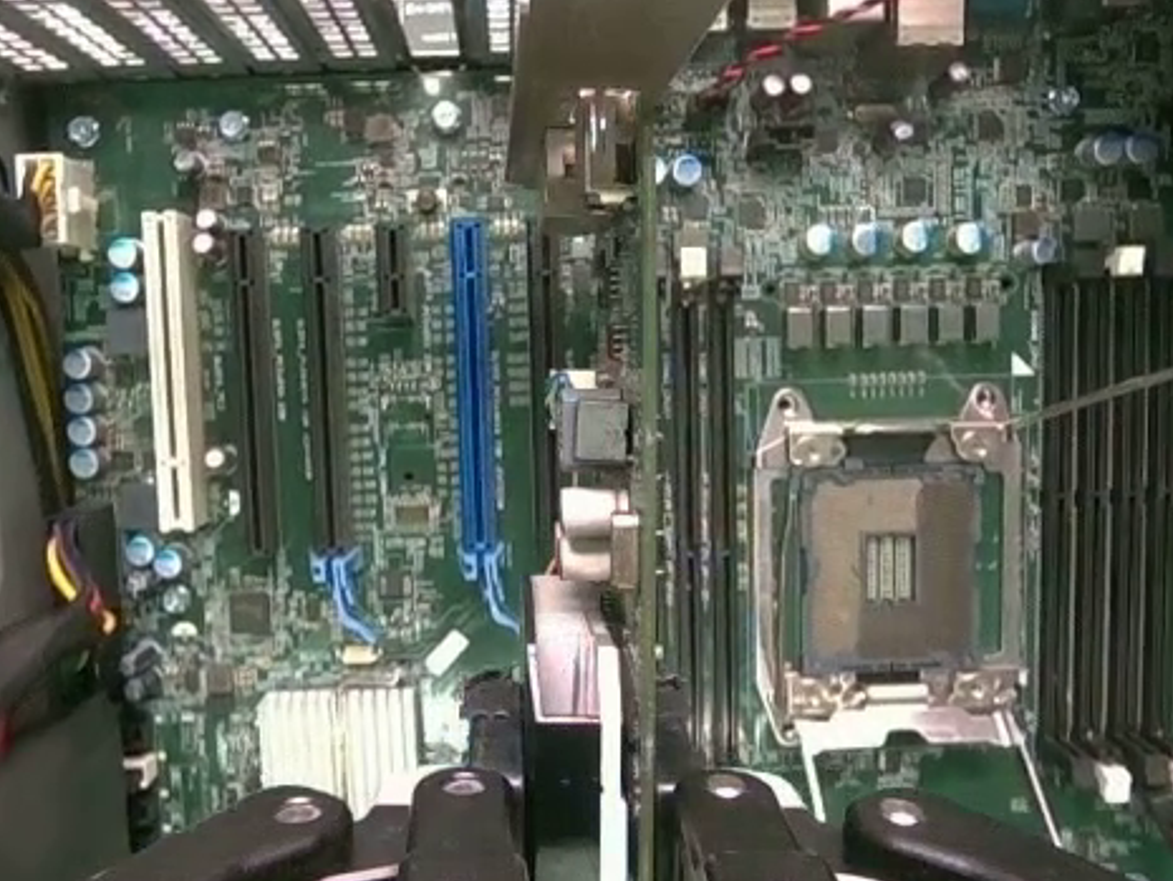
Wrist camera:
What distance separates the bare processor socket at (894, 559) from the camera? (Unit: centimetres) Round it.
28 centimetres, roughly.
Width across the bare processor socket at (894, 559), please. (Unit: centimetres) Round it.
About 8 centimetres, judging by the image.
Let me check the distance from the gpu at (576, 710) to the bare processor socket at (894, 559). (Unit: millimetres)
My estimate is 186 millimetres.
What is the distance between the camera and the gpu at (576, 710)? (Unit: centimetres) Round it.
Maybe 12 centimetres.
